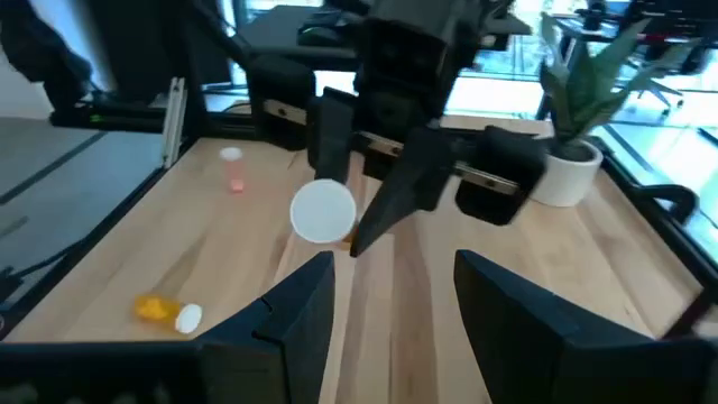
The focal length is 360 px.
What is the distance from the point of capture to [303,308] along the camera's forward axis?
0.230 ft

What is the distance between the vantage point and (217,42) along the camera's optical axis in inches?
22.20

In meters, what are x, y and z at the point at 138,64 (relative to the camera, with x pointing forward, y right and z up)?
(2.537, -1.607, 0.971)

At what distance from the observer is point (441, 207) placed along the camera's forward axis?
1.738 ft

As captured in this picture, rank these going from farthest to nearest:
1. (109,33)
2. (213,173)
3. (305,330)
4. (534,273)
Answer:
(109,33) → (213,173) → (534,273) → (305,330)

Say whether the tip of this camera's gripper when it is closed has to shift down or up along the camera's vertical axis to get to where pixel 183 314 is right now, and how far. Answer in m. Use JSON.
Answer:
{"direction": "down", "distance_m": 0.087}

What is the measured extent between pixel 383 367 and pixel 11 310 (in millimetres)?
368

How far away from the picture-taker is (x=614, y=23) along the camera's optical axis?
6.596 feet

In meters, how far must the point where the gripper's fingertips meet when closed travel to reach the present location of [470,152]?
0.141

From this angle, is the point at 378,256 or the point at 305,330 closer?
the point at 305,330

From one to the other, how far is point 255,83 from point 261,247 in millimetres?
259

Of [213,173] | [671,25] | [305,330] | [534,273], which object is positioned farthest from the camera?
[671,25]

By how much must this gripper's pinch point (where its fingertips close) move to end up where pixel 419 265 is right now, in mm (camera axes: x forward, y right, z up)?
(326, 52, -57)

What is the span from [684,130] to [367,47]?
358.0 cm

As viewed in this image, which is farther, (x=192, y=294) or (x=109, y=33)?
(x=109, y=33)

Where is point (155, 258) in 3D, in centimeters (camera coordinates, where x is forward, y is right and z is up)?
(42.5, -24.8, -6.6)

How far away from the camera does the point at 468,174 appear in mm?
226

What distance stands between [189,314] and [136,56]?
282.7cm

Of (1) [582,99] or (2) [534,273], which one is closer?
(2) [534,273]

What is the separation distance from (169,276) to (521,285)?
41.7 centimetres

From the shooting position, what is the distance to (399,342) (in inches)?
13.86

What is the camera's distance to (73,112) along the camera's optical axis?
2.195 feet

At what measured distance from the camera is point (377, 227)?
0.638 ft

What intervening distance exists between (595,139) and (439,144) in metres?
0.589

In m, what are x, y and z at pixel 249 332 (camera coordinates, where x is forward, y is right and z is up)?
(0.060, -0.019, -0.022)

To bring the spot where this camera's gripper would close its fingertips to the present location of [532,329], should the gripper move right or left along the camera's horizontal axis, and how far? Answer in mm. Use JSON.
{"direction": "right", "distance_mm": 20}

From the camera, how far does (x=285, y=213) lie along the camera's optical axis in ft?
1.649
